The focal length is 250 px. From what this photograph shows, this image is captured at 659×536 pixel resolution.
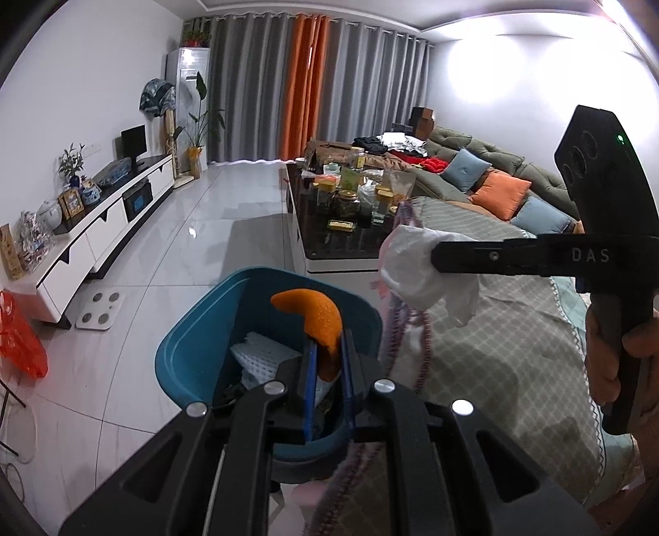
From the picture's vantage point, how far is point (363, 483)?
0.306 feet

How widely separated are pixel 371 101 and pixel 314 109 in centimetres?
81.7

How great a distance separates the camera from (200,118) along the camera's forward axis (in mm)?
2396

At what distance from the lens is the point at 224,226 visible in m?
1.751

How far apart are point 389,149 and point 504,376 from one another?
9.474 feet

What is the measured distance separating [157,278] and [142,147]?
5.246 ft

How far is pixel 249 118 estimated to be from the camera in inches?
111.62

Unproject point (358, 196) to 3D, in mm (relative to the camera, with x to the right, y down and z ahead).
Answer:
(127, -317, 1094)

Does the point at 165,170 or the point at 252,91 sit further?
the point at 252,91

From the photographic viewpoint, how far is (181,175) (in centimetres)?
244.9

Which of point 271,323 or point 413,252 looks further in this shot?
point 271,323

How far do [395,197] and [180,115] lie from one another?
2.706m

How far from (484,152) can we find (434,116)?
1.473 meters

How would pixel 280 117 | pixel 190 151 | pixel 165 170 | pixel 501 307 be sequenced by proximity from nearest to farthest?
pixel 501 307
pixel 165 170
pixel 190 151
pixel 280 117

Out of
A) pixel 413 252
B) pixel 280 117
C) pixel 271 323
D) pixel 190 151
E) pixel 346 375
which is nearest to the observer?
pixel 346 375

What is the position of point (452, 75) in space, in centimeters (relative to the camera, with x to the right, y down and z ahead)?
(162.7, -257.8, 235.0)

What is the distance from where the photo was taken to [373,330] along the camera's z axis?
0.270 m

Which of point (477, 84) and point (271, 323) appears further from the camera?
point (477, 84)

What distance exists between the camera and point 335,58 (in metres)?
2.527

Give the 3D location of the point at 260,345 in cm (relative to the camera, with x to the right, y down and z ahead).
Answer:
(-9.4, 10.5, 32.8)

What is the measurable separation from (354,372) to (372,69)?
382.9 cm

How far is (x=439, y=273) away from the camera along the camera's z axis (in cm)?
14.9

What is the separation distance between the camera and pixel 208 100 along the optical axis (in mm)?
2463
